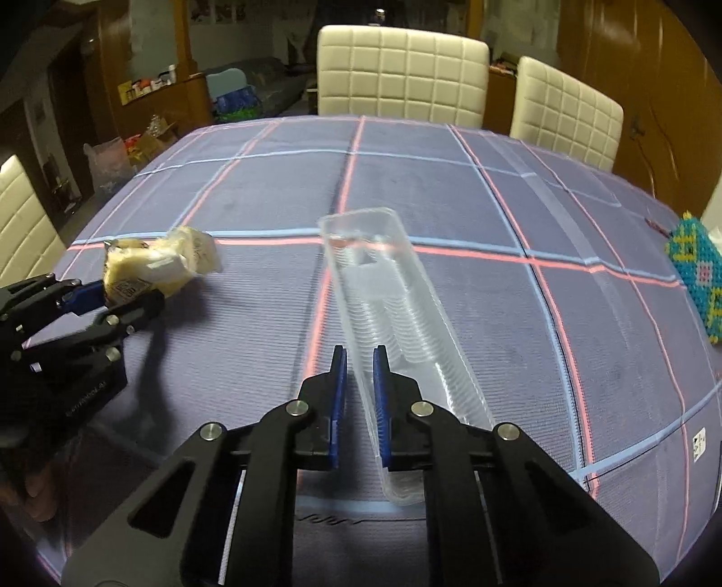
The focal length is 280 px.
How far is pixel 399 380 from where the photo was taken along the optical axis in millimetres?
97

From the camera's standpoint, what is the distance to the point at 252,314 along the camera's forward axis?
0.157m

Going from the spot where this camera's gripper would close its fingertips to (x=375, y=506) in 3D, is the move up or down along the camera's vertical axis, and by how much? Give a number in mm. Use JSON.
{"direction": "down", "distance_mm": 57}

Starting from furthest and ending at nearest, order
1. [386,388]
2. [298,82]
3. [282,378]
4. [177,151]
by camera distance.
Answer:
[298,82] → [177,151] → [282,378] → [386,388]

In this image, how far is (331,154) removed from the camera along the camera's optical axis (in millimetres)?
305

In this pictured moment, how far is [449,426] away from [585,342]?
0.497ft

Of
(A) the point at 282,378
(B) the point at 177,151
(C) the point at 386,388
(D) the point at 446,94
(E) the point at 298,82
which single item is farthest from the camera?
(E) the point at 298,82

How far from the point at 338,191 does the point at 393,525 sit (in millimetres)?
252

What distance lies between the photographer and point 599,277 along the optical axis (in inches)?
7.41

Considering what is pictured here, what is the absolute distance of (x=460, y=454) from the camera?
2.30 inches

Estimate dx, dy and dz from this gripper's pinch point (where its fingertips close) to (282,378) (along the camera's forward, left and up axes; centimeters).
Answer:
(0.3, 4.1, -0.8)

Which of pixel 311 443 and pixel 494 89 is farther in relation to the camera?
pixel 494 89

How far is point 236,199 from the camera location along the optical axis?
24.0 cm

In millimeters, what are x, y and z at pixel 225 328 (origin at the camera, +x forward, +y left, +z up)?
(149, 79, -23)

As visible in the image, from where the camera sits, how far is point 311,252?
192 millimetres

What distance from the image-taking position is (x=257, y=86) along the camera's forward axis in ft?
9.996

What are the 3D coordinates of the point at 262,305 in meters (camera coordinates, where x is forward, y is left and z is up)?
(0.161, 0.059, -0.010)

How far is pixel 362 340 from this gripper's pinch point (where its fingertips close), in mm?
21

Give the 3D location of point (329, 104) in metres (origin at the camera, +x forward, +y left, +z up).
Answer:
(0.537, 0.072, 0.427)

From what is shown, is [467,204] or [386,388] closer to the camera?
[386,388]

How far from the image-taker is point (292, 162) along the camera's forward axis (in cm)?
29.2

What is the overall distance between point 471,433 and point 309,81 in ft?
16.557

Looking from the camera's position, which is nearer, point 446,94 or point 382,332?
point 382,332

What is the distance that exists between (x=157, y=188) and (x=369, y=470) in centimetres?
38.2

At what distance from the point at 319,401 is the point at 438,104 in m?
0.676

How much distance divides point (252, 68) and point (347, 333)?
4844 millimetres

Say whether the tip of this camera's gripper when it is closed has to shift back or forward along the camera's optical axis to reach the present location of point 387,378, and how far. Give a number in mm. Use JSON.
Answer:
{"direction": "back", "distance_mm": 31}
